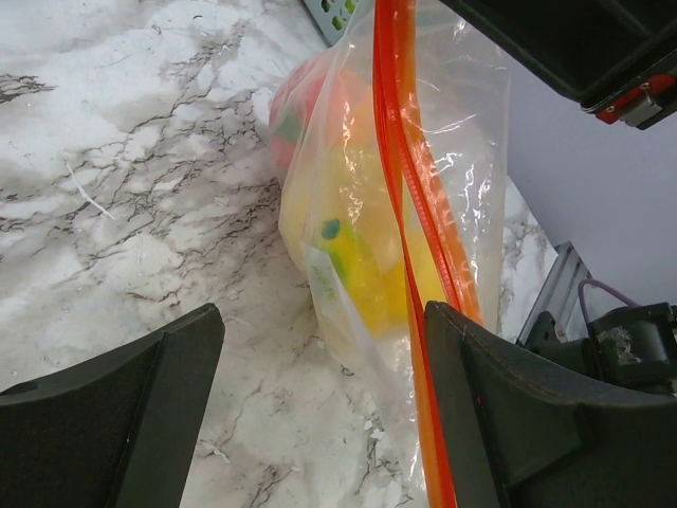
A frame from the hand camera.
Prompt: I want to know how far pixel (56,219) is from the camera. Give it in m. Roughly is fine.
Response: Somewhere near 0.22 m.

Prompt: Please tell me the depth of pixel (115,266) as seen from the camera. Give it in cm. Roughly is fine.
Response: Roughly 23 cm from the viewpoint.

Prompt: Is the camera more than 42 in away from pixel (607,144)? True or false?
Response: False.

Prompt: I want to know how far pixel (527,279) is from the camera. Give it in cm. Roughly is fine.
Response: Around 56 cm.

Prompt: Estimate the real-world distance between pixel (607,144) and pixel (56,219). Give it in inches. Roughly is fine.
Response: 26 in

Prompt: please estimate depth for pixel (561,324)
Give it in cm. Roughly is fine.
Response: Maybe 57 cm.

